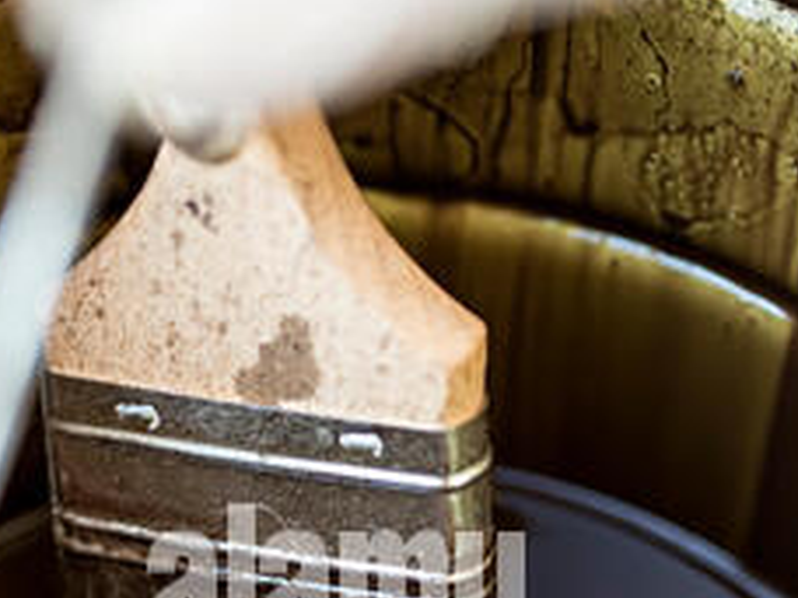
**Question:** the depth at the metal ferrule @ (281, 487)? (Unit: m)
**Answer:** 0.504 m

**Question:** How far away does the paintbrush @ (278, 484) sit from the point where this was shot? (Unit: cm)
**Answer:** 50.4 cm

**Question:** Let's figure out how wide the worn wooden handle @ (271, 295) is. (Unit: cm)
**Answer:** 6.3 cm

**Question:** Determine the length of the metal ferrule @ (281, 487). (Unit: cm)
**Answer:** 7.3 cm

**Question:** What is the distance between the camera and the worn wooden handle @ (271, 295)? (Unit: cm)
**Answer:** 48.0 cm

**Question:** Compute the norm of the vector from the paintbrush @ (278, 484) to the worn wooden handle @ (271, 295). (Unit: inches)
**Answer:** 1.4 in

